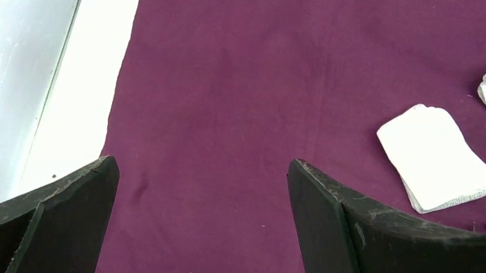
Question: my fingertips and the cloth at [442, 173]: how far apart? Reply in plain English.
Answer: My estimate: 0.186 m.

